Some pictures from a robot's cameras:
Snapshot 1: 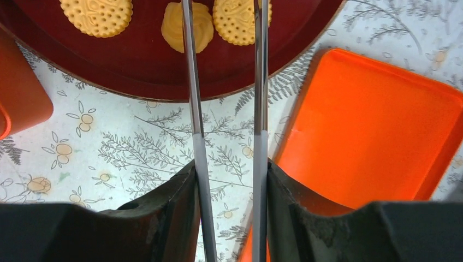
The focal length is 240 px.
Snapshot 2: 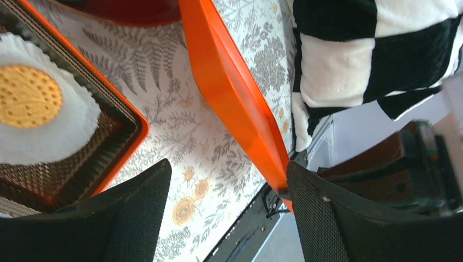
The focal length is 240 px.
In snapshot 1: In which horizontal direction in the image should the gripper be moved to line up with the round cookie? left
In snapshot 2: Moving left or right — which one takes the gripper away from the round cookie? right
